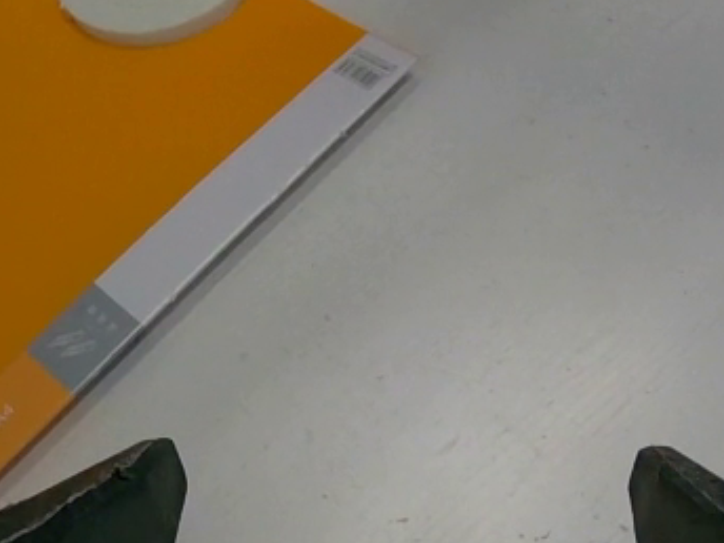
Please report the distance between the lens and the point at (339, 146). [metres] About 0.422m
how far apart the point at (339, 146) and the point at (232, 91)
[metres] About 0.064m
Hey, which is nearer the camera, the point at (685, 346) or the point at (626, 43)? The point at (685, 346)
Compute the depth of the point at (518, 196) in camera coordinates. [metres] About 0.396m
how far between the point at (685, 346) and the point at (626, 43)
[metres] About 0.171m
